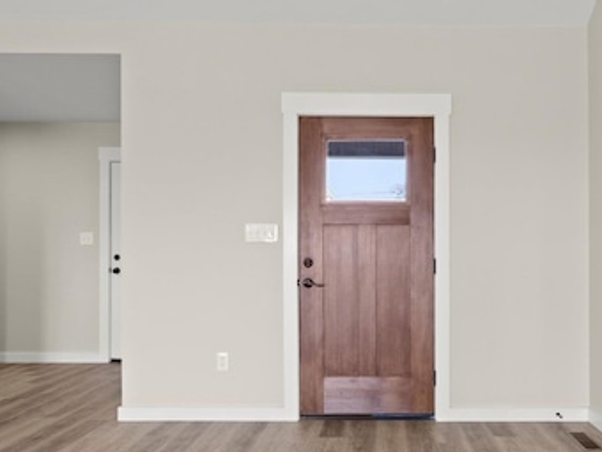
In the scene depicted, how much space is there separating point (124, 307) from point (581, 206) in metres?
3.08

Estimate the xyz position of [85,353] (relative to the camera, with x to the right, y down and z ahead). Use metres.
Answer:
(-2.06, 1.24, 6.52)

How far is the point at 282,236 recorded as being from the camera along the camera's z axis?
424 cm

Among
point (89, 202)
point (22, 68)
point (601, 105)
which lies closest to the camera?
point (601, 105)

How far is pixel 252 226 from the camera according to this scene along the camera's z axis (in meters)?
4.27

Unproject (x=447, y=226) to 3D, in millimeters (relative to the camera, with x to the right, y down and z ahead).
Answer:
(965, 0, 4103)

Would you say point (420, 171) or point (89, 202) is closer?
point (420, 171)

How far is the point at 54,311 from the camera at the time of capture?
658cm

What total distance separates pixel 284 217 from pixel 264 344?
0.85 meters

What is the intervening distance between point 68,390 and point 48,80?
94.8 inches

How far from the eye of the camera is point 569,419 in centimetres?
398

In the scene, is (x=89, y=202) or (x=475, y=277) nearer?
(x=475, y=277)

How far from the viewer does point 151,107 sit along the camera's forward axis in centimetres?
435

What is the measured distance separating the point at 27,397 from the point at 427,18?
13.2ft

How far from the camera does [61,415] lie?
4.53m

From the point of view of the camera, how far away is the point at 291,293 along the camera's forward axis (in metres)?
4.21

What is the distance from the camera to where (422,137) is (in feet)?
13.7

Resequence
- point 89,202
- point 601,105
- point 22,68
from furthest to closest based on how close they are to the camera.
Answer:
1. point 89,202
2. point 22,68
3. point 601,105

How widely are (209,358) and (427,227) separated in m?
1.67

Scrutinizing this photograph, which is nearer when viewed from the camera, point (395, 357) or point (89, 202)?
point (395, 357)

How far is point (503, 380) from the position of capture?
13.3ft

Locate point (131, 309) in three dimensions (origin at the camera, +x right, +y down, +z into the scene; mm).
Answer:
(-1088, 543, 4349)

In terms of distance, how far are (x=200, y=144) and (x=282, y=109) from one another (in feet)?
1.93
